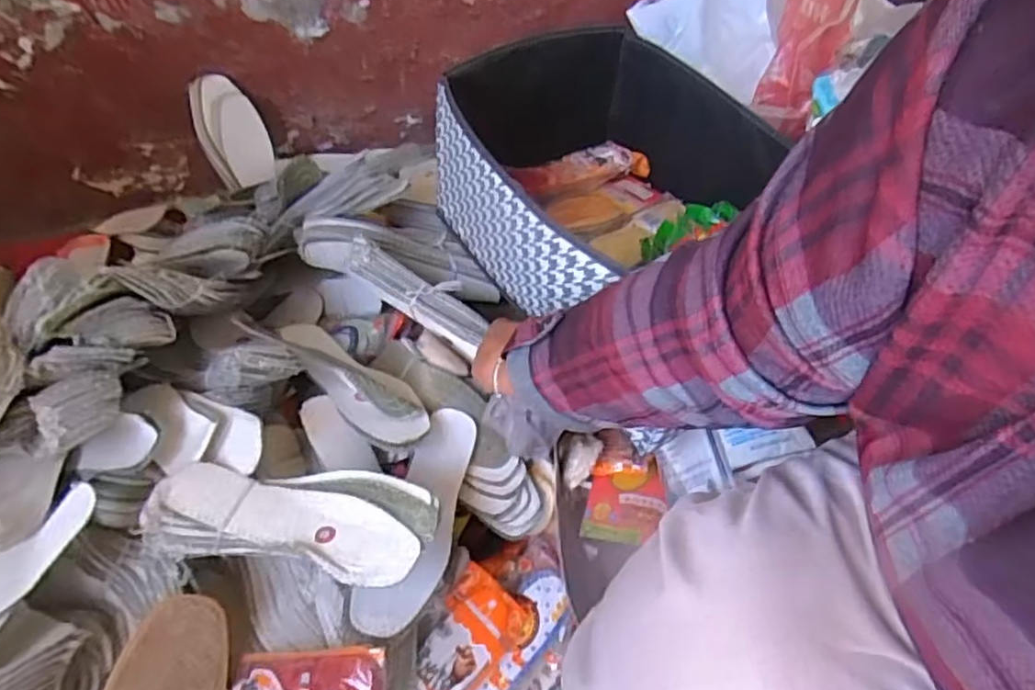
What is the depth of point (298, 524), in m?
0.514
